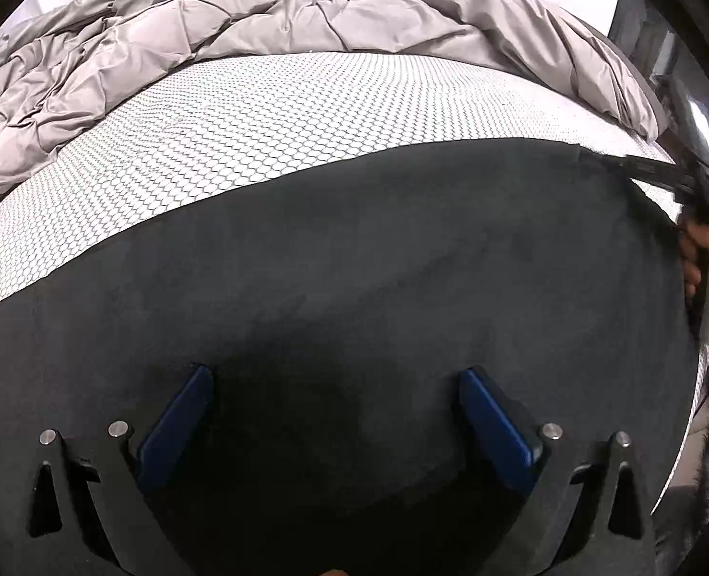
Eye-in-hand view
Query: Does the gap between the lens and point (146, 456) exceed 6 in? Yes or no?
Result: No
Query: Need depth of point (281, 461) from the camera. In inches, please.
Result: 4.0 in
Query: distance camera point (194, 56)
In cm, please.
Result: 32.6 cm
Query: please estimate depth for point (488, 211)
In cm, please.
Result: 16.7 cm
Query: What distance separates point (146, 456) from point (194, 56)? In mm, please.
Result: 552 mm
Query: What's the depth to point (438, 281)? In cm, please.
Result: 14.0 cm
